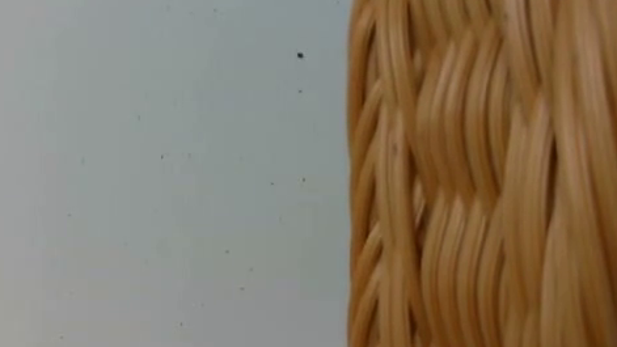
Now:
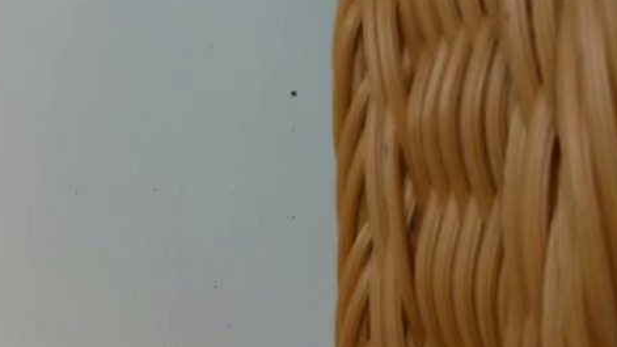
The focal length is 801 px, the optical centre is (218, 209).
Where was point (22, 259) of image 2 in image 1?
[30, 230]
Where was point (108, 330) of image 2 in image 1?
[119, 298]
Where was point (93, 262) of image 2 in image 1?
[102, 231]
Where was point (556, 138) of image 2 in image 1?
moved
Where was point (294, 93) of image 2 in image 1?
[301, 55]
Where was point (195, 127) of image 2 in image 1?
[201, 91]
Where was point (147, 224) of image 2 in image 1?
[155, 191]
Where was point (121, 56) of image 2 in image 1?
[123, 21]
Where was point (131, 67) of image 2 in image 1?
[134, 31]
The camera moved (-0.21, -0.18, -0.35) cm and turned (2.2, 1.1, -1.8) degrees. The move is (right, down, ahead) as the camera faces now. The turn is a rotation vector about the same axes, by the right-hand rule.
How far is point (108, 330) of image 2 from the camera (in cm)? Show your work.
Match in image 1: (119, 298)
Lens distortion: small
Without the rotation = (119, 298) rotated by (-2.2, -1.1, 1.8) degrees = (100, 326)
Parallax in x = 100 − 108 = -8 px, too small to triangulate
Estimated depth ≈ 26.2 cm
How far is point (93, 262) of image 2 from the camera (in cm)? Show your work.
Match in image 1: (102, 231)
Lens distortion: small
Without the rotation = (102, 231) rotated by (-2.2, -1.1, 1.8) degrees = (85, 258)
Parallax in x = 85 − 93 = -8 px, too small to triangulate
Estimated depth ≈ 26.3 cm
